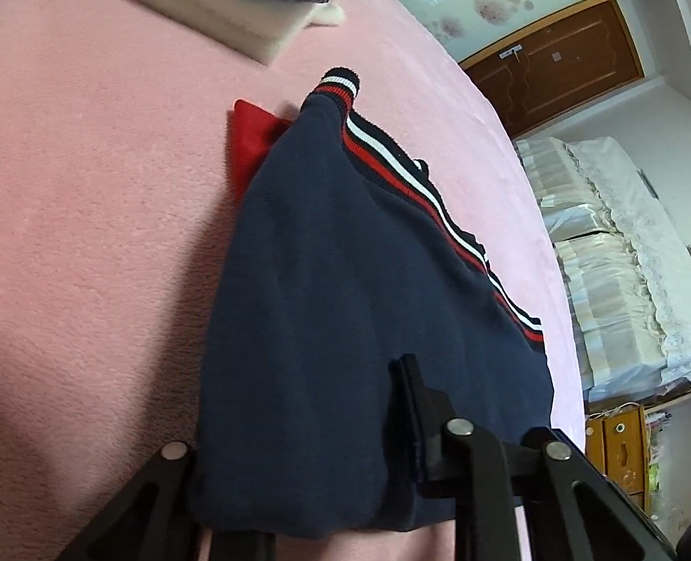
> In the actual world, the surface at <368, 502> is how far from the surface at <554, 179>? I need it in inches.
71.4
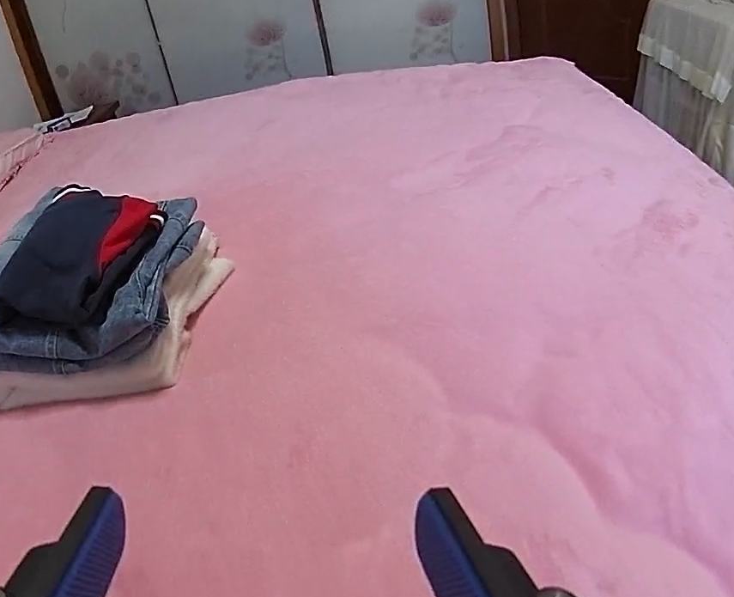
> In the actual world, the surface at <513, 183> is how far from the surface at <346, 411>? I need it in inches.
19.3
